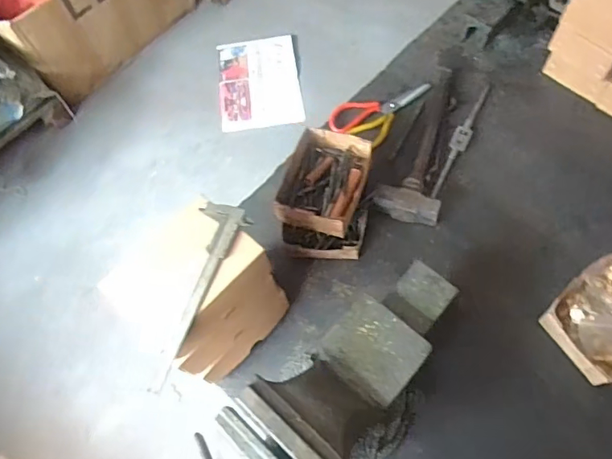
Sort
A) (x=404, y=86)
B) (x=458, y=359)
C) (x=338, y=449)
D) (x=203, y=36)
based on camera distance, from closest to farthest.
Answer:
(x=338, y=449)
(x=458, y=359)
(x=404, y=86)
(x=203, y=36)

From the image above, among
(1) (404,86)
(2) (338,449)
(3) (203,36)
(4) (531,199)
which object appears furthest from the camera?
(3) (203,36)

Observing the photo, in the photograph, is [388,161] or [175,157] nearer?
[388,161]

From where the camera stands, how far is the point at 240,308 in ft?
2.10

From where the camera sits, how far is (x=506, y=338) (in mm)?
766

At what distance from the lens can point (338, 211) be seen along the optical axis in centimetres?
78.2

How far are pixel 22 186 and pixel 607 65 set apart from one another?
170.5cm

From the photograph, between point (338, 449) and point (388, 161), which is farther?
point (388, 161)

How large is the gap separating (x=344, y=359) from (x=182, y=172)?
1251 mm

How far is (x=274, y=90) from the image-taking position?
1822 millimetres

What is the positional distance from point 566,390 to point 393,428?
0.28 metres

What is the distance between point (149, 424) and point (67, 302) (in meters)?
0.44

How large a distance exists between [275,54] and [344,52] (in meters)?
0.27

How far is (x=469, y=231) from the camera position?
821 mm

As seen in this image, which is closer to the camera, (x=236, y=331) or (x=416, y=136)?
(x=236, y=331)

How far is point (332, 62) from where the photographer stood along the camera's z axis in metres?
1.81

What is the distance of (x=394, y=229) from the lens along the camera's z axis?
84.3 centimetres

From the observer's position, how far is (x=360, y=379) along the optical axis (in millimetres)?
603

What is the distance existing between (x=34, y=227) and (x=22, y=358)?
40.4 cm

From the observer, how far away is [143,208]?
1669 millimetres

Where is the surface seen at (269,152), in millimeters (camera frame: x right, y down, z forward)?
(-125, -266, 1737)

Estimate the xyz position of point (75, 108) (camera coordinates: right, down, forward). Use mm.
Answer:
(-817, -429, 1830)

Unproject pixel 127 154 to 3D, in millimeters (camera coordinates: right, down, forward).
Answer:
(-610, -257, 1758)
